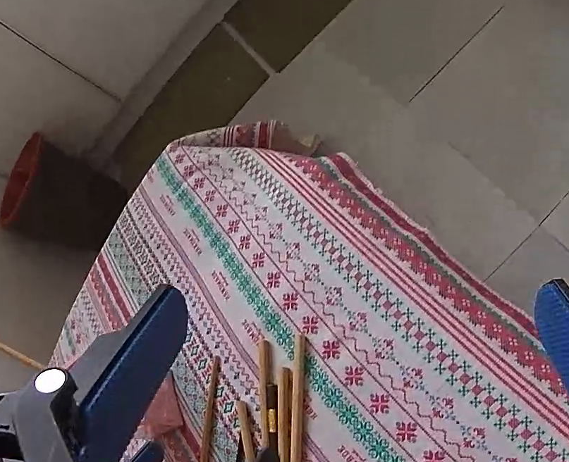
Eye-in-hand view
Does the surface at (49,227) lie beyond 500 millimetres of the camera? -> Yes.
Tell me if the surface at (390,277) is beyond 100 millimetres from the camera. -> Yes.
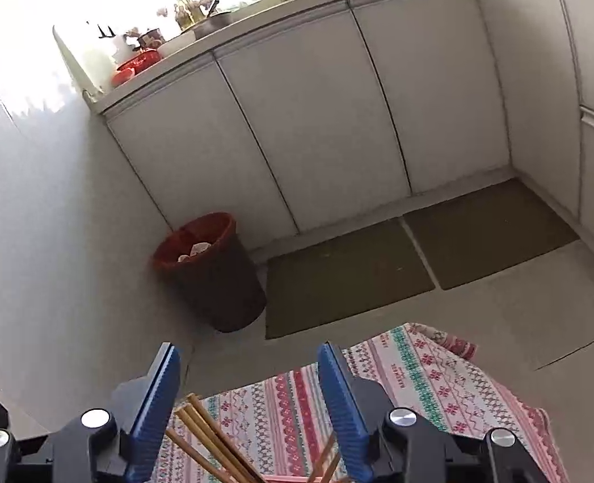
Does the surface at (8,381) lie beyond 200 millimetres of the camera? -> Yes.
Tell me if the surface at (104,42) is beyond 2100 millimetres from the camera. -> No.
